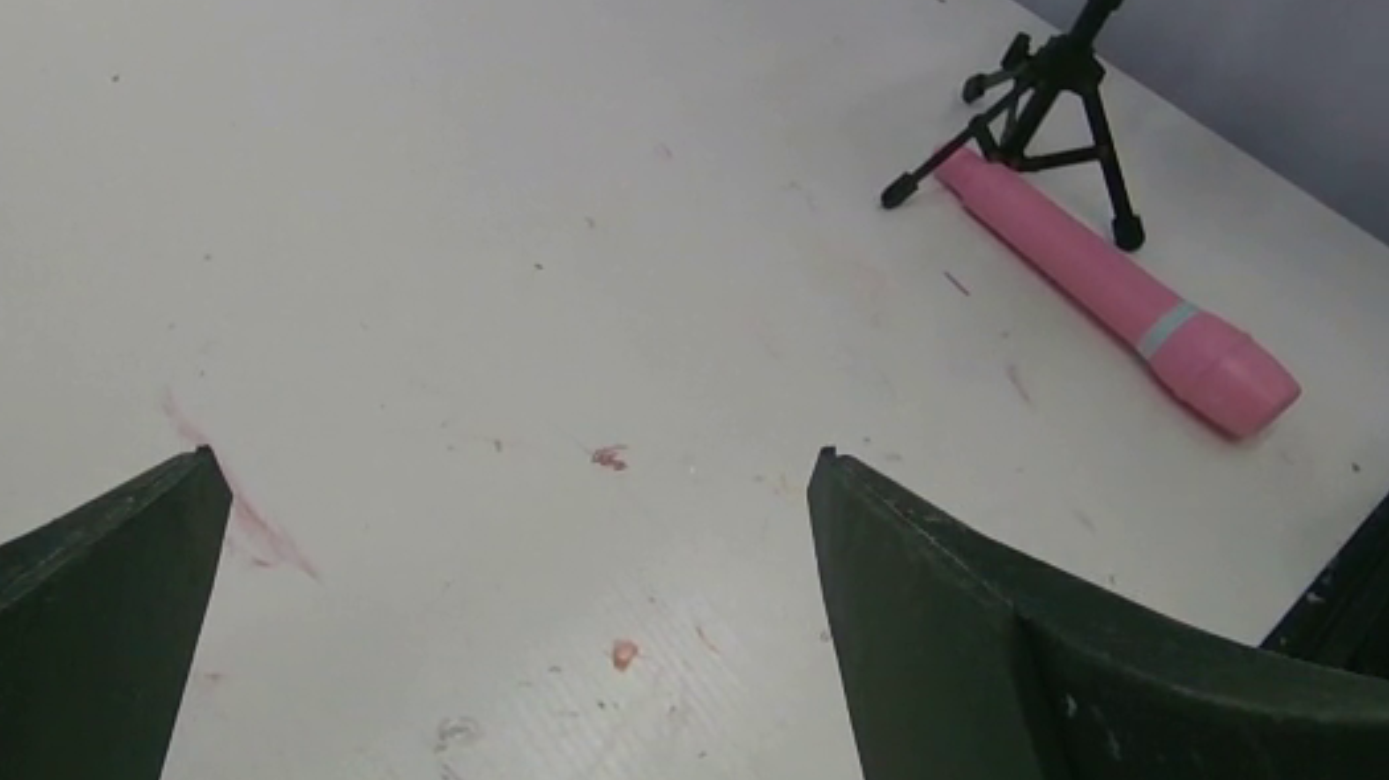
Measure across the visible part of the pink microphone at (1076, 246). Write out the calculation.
True span ≈ 22.3 cm
Endpoints: (964, 148), (1274, 420)
Span in the image = √((1274 − 964)² + (420 − 148)²) = 412 px
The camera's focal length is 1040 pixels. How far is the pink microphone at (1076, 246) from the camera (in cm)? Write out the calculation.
Depth = focal length × true span / span in the image = 1040 × 22.3 / 412 = 56.3 cm
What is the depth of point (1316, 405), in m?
0.564
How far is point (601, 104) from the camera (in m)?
0.636
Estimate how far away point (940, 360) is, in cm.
53.8
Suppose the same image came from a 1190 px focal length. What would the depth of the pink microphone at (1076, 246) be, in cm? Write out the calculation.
Depth = focal length × true span / span in the image = 1190 × 22.3 / 412 = 64.4 cm
